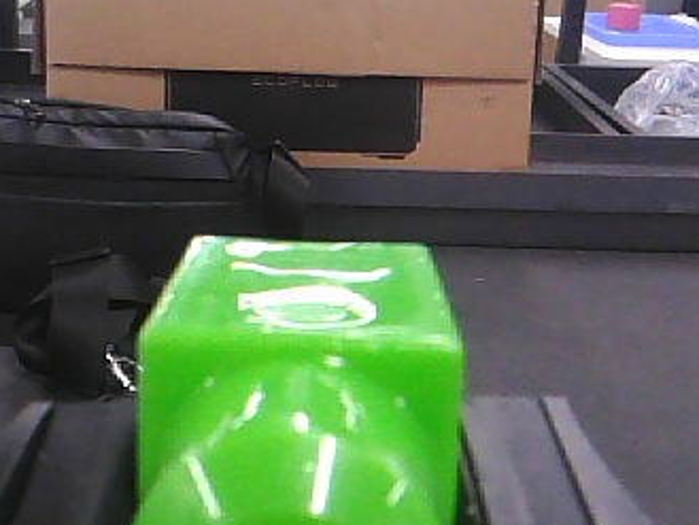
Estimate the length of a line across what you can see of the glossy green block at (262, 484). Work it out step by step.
True span ≈ 2.7 cm
Endpoints: (136, 478), (459, 494)
Span in the image = sqrt((459 - 136)^2 + (494 - 478)^2) = 323 px
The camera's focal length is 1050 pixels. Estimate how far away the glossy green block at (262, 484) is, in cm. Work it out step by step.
Distance = focal length * true span / span in the image = 1050 * 2.7 / 323 = 8.8 cm
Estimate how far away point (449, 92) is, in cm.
100.5
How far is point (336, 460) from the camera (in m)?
0.08
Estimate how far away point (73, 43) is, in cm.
100.2
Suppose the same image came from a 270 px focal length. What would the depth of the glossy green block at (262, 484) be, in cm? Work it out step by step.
Distance = focal length * true span / span in the image = 270 * 2.7 / 323 = 2.3 cm
